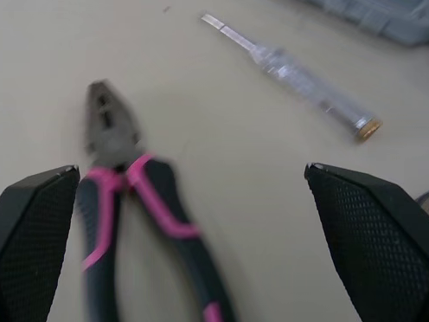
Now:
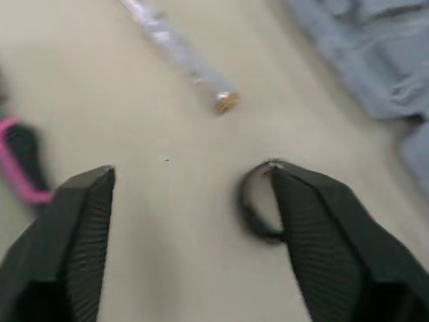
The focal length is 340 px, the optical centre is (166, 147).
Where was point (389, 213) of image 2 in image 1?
out of view
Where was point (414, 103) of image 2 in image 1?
out of view
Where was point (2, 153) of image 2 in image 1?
[142, 185]
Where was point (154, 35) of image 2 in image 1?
[275, 72]
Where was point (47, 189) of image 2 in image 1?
[188, 222]
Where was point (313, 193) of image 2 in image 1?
on the gripper
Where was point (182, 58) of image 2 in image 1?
[308, 90]
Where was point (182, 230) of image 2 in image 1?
hidden
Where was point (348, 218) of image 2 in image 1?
on the gripper
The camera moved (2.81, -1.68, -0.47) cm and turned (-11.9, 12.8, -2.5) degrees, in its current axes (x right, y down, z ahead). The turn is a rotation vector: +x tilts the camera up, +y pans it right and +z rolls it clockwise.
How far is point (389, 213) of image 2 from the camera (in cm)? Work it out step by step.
Same point in image 1: out of view, so can't triangulate
Depth ≈ 17.4 cm
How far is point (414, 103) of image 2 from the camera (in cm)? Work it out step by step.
Same point in image 1: out of view, so can't triangulate
Depth ≈ 19.2 cm
